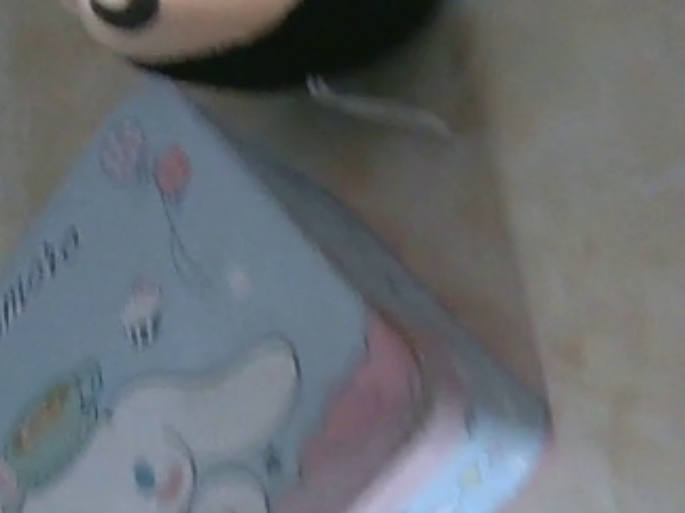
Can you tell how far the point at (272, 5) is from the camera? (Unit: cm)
22.9 cm
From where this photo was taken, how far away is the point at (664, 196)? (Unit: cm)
21.6 cm
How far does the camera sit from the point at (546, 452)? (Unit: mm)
215 mm
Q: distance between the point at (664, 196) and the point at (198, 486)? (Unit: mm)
140 mm
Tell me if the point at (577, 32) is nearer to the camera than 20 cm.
no
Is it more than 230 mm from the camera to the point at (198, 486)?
no
